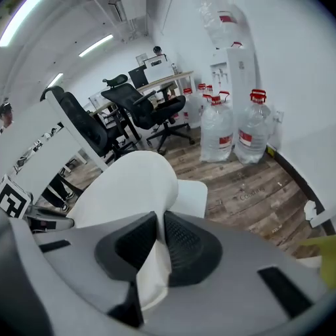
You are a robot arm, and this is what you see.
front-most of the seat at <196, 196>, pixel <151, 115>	The seat at <196, 196>
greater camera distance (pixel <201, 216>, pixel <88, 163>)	Pixel <88, 163>
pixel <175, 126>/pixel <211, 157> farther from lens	Pixel <175, 126>
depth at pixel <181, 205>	254 millimeters
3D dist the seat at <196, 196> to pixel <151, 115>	907 millimeters
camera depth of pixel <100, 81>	3072 millimeters
